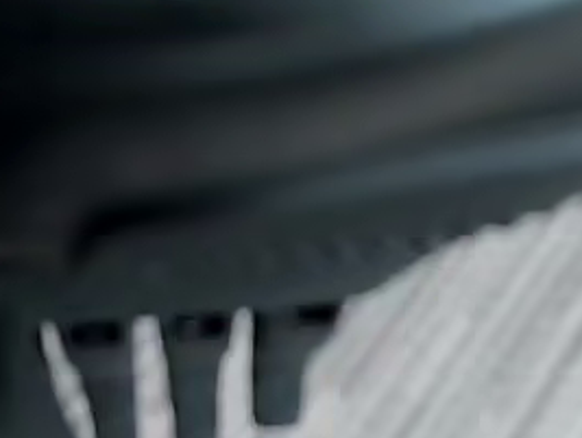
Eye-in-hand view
What distance is the point at column 1, row 260 from the camera at? Reply in plain English.
Depth: 0.062m.
Which one is more distant from the lens: the point at column 430, row 160 or the point at column 487, row 251? Reply in plain English.
the point at column 487, row 251
which is nearer, the point at column 563, row 297 or the point at column 31, row 362
Reply in plain English.
The nearer one is the point at column 31, row 362.
What depth would a depth sensor at the camera report for the point at column 140, row 266? Reply in plain English.
Its depth is about 0.066m.
Guess how far the point at column 51, row 410 is from the lens. Reply in plain English.
The point at column 51, row 410 sits about 0.072m away.
Let me check the distance from the point at column 563, row 297 to the point at column 487, row 251. Reply in plain English.
Looks like 0.097m.
Give the 3D distance separating the point at column 430, row 160 and the point at column 140, row 266. Reply in plain English.
About 0.029m, straight-line.
